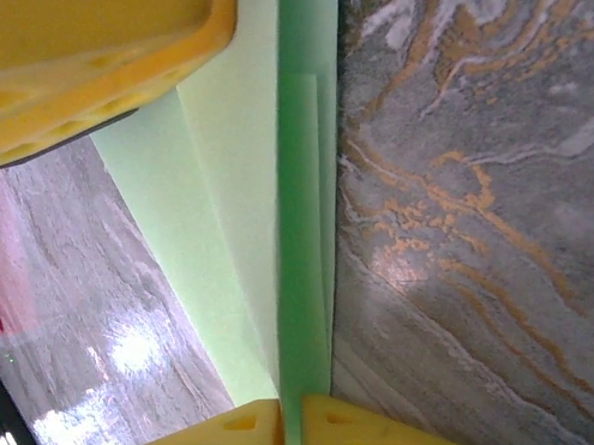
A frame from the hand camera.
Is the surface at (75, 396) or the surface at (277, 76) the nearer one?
The surface at (277, 76)
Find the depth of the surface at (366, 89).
Approximately 2.8 inches
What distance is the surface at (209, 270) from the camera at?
Approximately 4.4 inches
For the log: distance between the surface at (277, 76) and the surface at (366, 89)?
Approximately 0.6 inches
